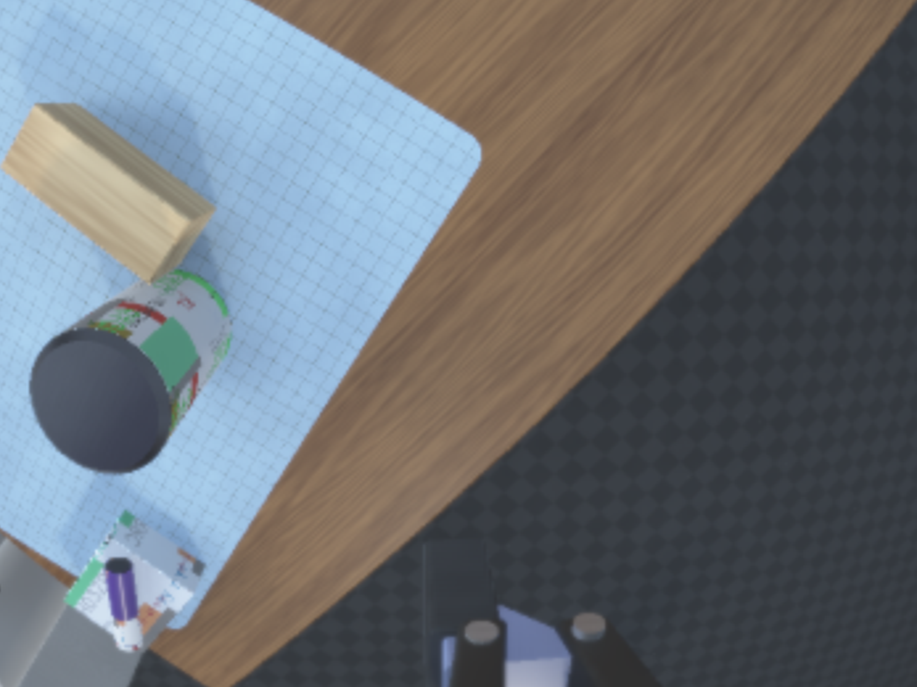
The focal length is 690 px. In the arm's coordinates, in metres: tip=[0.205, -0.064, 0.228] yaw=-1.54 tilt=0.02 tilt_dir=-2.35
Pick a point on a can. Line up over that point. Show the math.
Can: pixel (130, 371)
Where the gripper would land: (323, 270)
Gap right in the image ≈ -0.066 m
Gap up in the image ≈ -0.013 m
Image right, in the arm's axes = (cos(yaw), sin(yaw)) = (cos(-1.54), sin(-1.54)) = (0.031, -1.000)
Image up, in the arm's axes = (-sin(yaw), cos(yaw)) = (1.000, 0.031)
Move = gap right × image right + gap up × image up = -0.066 × (0.031, -1.000) + (-0.013) × (1.000, 0.031) = (-0.015, 0.066) m
Goal = tip + move = (0.205, -0.064) + (-0.015, 0.066) = (0.190, 0.002) m
Distance to move = √((-0.015)² + 0.066²) = 0.068 m
Lined up before the move (within 0.02 m)? 0.068 ≥ 0.02, so no
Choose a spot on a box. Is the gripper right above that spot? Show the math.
Box: pixel (154, 577)
Where the gripper would land: (323, 270)
Gap right in the image ≈ -0.113 m
Gap up in the image ≈ -0.184 m
Image right, in the arm's axes = (cos(yaw), sin(yaw)) = (cos(-1.54), sin(-1.54)) = (0.031, -1.000)
Image up, in the arm's axes = (-sin(yaw), cos(yaw)) = (1.000, 0.031)
Move = gap right × image right + gap up × image up = -0.113 × (0.031, -1.000) + (-0.184) × (1.000, 0.031) = (-0.188, 0.107) m
Goal = tip + move = (0.205, -0.064) + (-0.188, 0.107) = (0.017, 0.043) m
Distance to move = √((-0.188)² + 0.107²) = 0.216 m
Lined up (within 0.02 m)? 0.216 ≥ 0.02, so no
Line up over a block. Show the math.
Block: pixel (107, 188)
Where the gripper would land: (323, 270)
Gap right in the image ≈ -0.099 m
Gap up in the image ≈ 0.053 m
Image right, in the arm's axes = (cos(yaw), sin(yaw)) = (cos(-1.54), sin(-1.54)) = (0.031, -1.000)
Image up, in the arm's axes = (-sin(yaw), cos(yaw)) = (1.000, 0.031)
Move = gap right × image right + gap up × image up = -0.099 × (0.031, -1.000) + 0.053 × (1.000, 0.031) = (0.050, 0.101) m
Goal = tip + move = (0.205, -0.064) + (0.050, 0.101) = (0.255, 0.037) m
Distance to move = √(0.050² + 0.101²) = 0.113 m
Lined up before the move (within 0.02 m)? 0.113 ≥ 0.02, so no
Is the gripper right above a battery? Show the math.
Battery: pixel (122, 603)
Where the gripper would land: (323, 270)
Gap right in the image ≈ -0.131 m
Gap up in the image ≈ -0.193 m
Image right, in the arm's axes = (cos(yaw), sin(yaw)) = (cos(-1.54), sin(-1.54)) = (0.031, -1.000)
Image up, in the arm's axes = (-sin(yaw), cos(yaw)) = (1.000, 0.031)
Move = gap right × image right + gap up × image up = -0.131 × (0.031, -1.000) + (-0.193) × (1.000, 0.031) = (-0.197, 0.125) m
Goal = tip + move = (0.205, -0.064) + (-0.197, 0.125) = (0.008, 0.061) m
Distance to move = √((-0.197)² + 0.125²) = 0.233 m
Lined up (within 0.02 m)? 0.233 ≥ 0.02, so no
